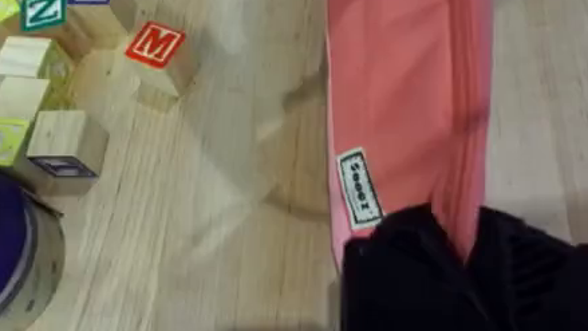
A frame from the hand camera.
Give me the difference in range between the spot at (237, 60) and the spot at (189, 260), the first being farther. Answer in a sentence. The distance from the camera to the spot at (237, 60) exceeds that to the spot at (189, 260) by 2.2 in.
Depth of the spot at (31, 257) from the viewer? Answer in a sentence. From the viewpoint of this photo, the spot at (31, 257) is 10.4 in away.
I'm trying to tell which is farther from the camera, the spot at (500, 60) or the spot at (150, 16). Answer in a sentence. Of the spot at (500, 60) and the spot at (150, 16), the more remote from the camera is the spot at (150, 16).
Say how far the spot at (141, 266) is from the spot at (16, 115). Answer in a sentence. A straight line from the spot at (141, 266) to the spot at (16, 115) would be 4.6 in long.
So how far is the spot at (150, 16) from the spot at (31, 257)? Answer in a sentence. In the real scene, the spot at (150, 16) and the spot at (31, 257) are separated by 7.3 in, point to point.
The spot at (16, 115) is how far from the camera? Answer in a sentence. The spot at (16, 115) lies at roughly 11.8 in from the camera.
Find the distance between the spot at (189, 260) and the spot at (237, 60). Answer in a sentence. The real-world distance between the spot at (189, 260) and the spot at (237, 60) is approximately 5.4 in.
